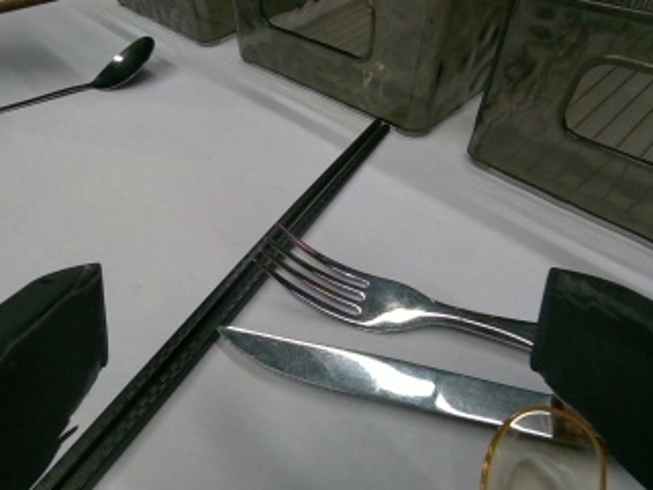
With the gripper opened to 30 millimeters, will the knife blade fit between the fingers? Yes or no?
Yes.
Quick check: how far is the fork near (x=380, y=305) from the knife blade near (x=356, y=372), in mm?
29
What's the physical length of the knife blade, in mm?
92
